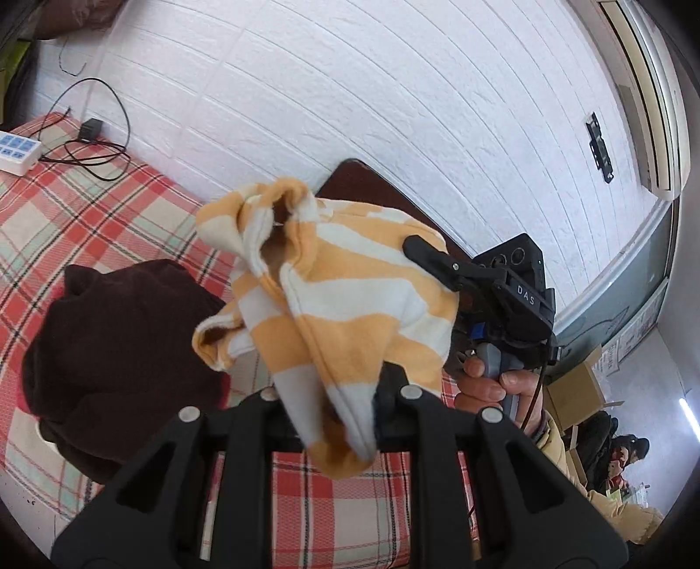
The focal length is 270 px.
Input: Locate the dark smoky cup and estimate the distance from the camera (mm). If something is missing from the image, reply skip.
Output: skip
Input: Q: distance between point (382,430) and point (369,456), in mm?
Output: 13 millimetres.
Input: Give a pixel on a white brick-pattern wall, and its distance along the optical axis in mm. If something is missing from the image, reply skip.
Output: (372,88), 381 millimetres
